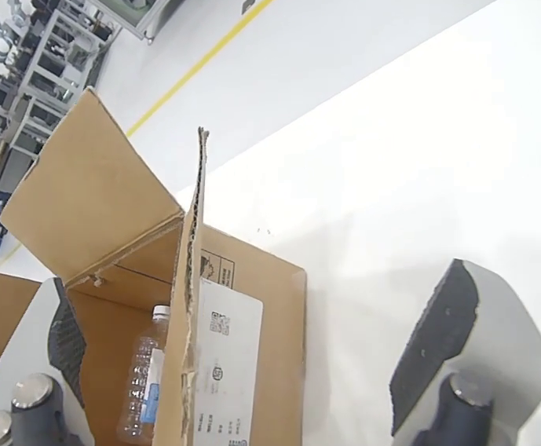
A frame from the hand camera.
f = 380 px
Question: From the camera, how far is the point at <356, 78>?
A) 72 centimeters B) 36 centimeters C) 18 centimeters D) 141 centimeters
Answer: D) 141 centimeters

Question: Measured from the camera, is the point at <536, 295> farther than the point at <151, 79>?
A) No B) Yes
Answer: A) No

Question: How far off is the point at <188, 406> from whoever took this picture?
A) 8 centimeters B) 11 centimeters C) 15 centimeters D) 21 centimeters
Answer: C) 15 centimeters

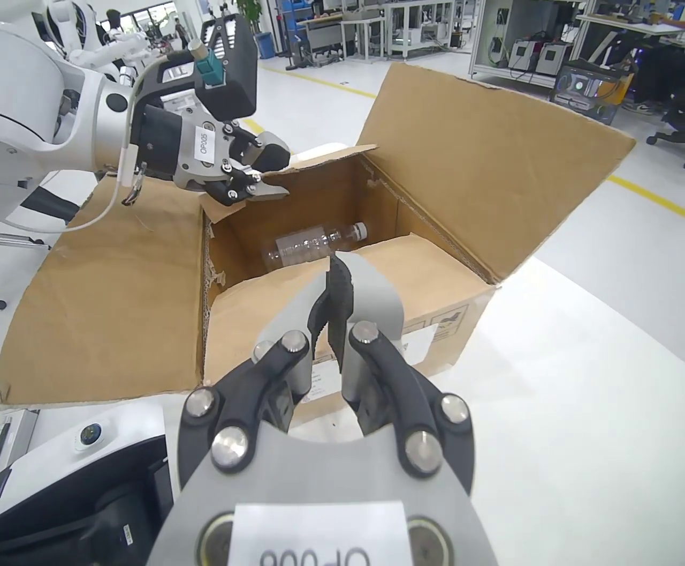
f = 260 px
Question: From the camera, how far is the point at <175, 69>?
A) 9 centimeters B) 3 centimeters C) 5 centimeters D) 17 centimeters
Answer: D) 17 centimeters

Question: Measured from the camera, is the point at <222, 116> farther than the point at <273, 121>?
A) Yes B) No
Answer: B) No

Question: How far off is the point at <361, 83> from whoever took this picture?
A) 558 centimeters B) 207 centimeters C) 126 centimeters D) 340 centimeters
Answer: D) 340 centimeters

